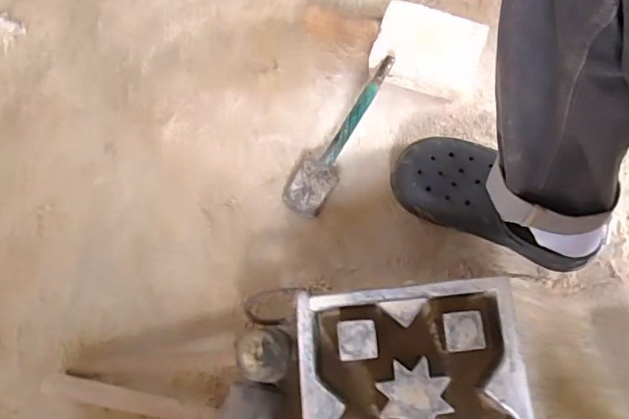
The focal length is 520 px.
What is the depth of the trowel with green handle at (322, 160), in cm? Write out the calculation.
Edges: (391, 55), (293, 210)
True size ~ 25.1 cm
Size in pixels = sqrt((391 - 293)**2 + (210 - 55)**2) = 183 px
Distance from the camera = focal length * true size / size in pixels = 520 * 25.1 / 183 = 71.3 cm
